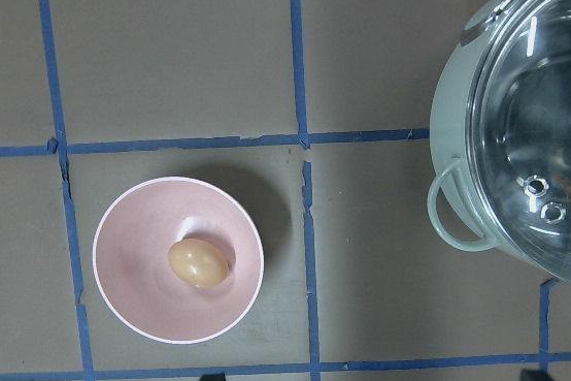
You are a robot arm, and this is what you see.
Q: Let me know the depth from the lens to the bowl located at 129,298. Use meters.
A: 0.442 meters
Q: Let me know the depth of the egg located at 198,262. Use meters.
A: 0.448 meters
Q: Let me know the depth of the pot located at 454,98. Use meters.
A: 0.376 meters
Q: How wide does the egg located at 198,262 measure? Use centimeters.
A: 5.6 centimeters
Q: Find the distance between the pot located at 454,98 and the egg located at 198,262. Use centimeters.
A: 26.9 centimeters
